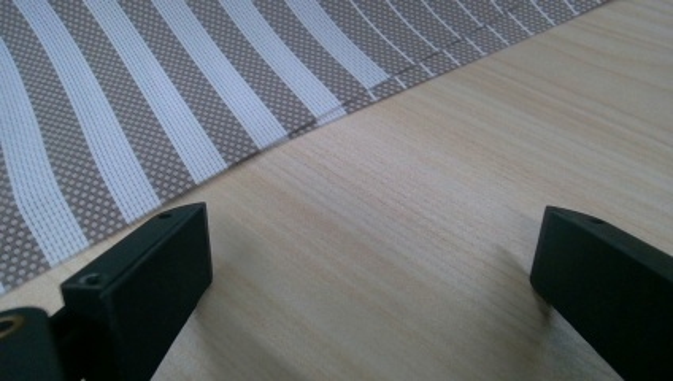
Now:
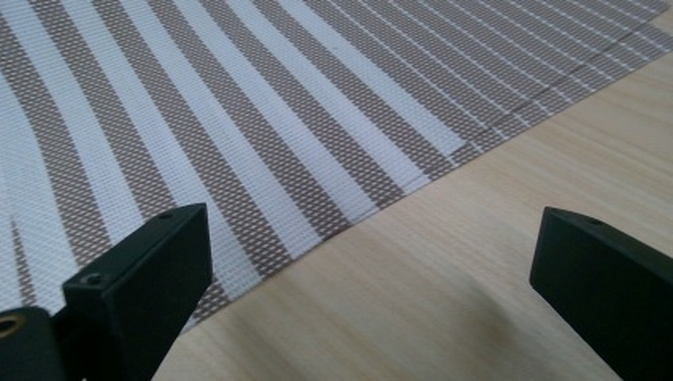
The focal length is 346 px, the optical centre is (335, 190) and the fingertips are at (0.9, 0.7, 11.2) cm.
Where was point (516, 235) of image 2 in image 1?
[485, 208]
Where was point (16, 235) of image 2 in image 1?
out of view
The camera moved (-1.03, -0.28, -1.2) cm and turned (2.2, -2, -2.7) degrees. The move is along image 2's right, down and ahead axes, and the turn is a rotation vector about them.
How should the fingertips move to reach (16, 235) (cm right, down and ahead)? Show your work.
Same point in image 1: out of view, so can't triangulate
Depth by eye ≈ 12.0 cm
Right of the camera = (x − centre x) × depth ÷ focal length = (16 − 335) × 12.0 ÷ 346 = -11.1 cm
Down from the camera = (y − centre y) × depth ÷ focal length = (235 − 190) × 12.0 ÷ 346 = 1.6 cm
Offset = (right, down, depth) − fingertips = (-11.1, 1.6, 12.0) − (0.9, 0.7, 11.2) = (-12.0, 0.9, 0.8) cm
Would the fingertips close on that exact spot? no
